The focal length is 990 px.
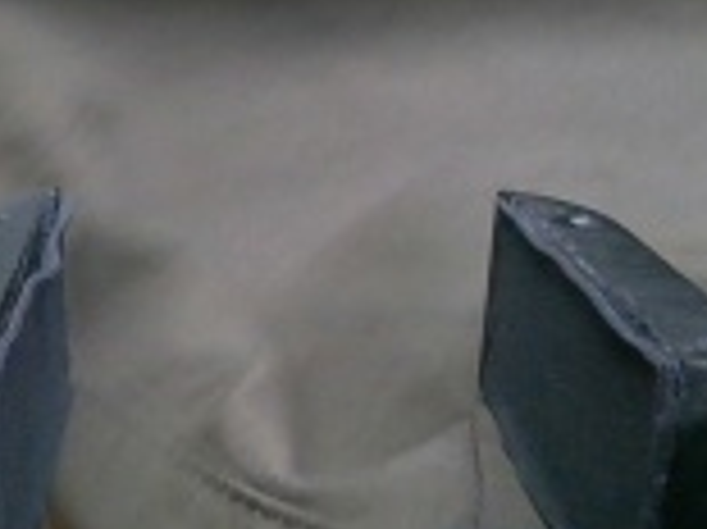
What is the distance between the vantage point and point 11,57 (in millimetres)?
163

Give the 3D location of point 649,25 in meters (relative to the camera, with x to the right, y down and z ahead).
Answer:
(0.054, -0.045, 0.194)

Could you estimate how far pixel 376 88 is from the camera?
178 mm

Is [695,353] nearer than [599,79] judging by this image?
Yes

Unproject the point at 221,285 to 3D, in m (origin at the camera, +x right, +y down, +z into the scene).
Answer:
(-0.021, 0.003, 0.155)

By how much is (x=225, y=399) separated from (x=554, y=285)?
57mm

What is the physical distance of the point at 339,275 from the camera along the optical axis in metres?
0.159

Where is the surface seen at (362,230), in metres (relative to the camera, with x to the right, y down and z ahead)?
(0.001, -0.006, 0.165)

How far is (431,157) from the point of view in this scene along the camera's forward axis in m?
0.174

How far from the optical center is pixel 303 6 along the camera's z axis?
7.13 inches

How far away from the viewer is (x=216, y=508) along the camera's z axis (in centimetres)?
12.6

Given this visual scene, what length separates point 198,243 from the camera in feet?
0.519

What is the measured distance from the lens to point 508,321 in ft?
0.348

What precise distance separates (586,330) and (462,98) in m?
0.098

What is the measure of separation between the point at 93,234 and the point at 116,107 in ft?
0.086

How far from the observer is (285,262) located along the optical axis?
0.160 meters

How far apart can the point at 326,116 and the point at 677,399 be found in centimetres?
10.7

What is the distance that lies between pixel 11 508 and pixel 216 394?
0.059m
